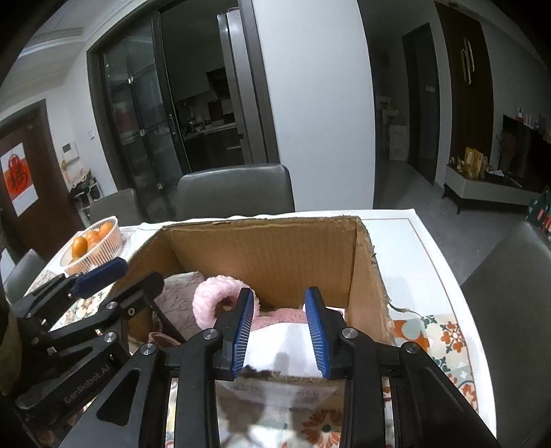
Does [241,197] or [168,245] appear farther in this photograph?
[241,197]

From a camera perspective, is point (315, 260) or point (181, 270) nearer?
point (315, 260)

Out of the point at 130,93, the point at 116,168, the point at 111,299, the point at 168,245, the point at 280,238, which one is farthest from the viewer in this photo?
the point at 116,168

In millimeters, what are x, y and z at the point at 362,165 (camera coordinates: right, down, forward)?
(505, -431, 1162)

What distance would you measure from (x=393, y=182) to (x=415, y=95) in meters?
1.407

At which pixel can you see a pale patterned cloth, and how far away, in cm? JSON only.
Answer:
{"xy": [179, 300], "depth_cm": 22.4}

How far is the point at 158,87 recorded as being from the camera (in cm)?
107.3

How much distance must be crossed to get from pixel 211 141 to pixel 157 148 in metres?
1.868

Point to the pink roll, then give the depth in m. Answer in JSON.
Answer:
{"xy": [215, 302], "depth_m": 0.206}

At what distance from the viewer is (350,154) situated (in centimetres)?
113.7

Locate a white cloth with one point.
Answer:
(281,346)

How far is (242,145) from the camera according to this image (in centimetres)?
145.1

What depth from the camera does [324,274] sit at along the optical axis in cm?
23.3

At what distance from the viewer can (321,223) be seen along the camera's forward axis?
19.6 cm

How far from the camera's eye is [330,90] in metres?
0.927

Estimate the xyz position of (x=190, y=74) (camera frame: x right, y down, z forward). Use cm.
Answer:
(-144.5, -266.0, 247.9)

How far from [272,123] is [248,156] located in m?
0.408

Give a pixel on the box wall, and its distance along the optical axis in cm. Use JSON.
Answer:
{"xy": [276, 262], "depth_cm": 23.2}

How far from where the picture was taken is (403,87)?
7.023 feet

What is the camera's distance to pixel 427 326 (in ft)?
0.716

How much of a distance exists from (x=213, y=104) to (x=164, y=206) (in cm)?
234.7
